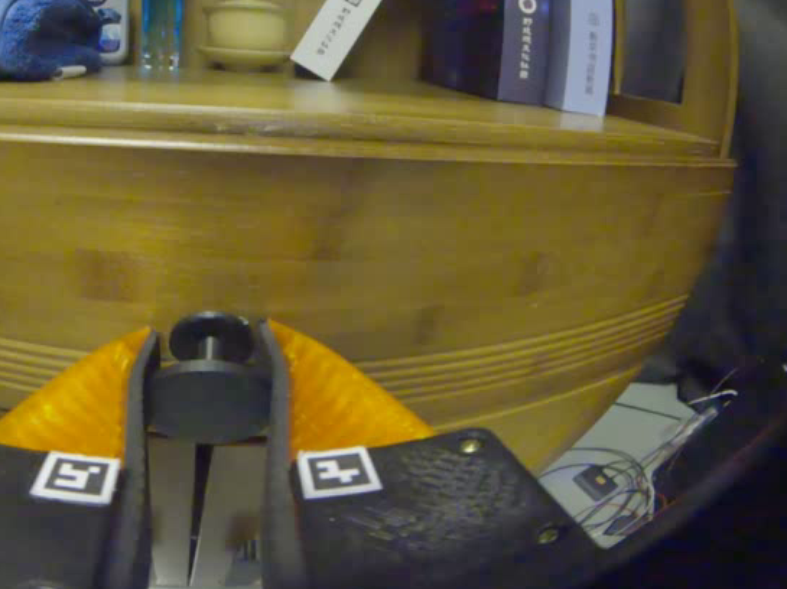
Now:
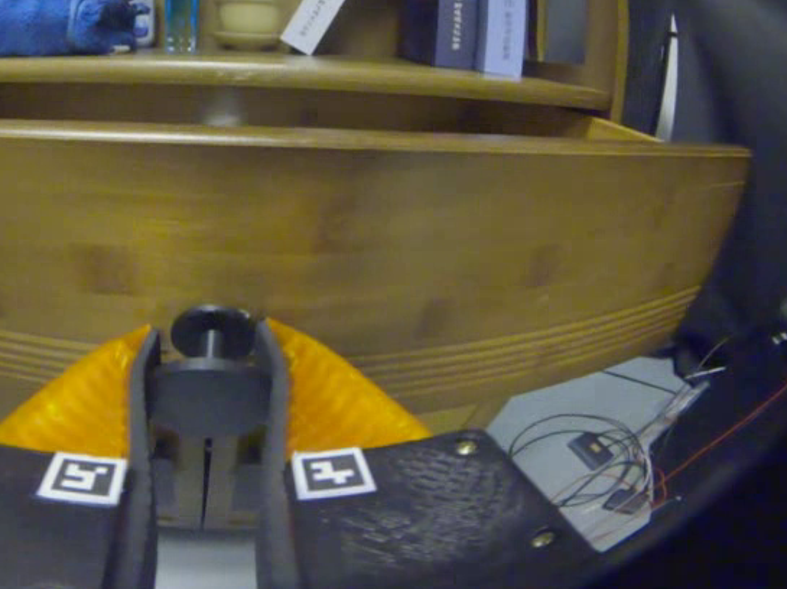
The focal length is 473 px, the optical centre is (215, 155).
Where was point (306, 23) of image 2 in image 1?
[325, 38]
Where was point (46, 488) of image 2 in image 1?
on the gripper
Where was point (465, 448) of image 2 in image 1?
on the gripper
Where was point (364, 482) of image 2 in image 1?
on the gripper
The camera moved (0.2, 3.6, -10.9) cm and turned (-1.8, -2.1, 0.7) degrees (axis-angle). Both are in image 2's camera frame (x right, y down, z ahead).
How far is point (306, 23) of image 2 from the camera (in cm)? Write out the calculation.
Match in image 1: (325, 38)
Lens distortion: too large to triangulate
Estimated depth ≈ 42.2 cm
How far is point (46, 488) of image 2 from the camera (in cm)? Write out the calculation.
Match in image 1: it moves with the camera, so can't triangulate
Estimated depth ≈ 5.5 cm
